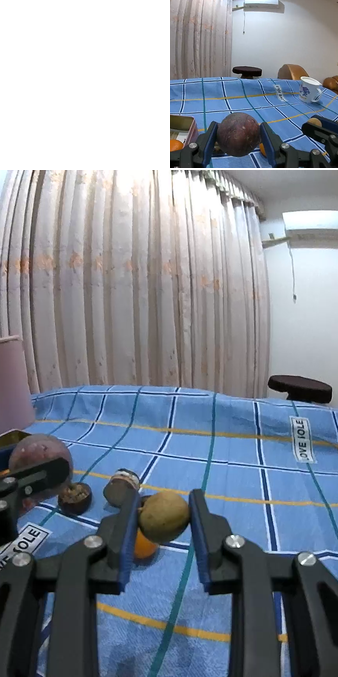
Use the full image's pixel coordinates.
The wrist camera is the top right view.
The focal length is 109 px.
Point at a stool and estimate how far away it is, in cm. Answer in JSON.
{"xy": [247, 71], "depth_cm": 207.8}
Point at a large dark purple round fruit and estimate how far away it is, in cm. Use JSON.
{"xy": [238, 134], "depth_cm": 9.6}
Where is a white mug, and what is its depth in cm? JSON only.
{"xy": [308, 90], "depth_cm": 38.5}
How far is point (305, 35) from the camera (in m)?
1.942
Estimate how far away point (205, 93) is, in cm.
39.3
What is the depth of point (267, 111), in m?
0.333
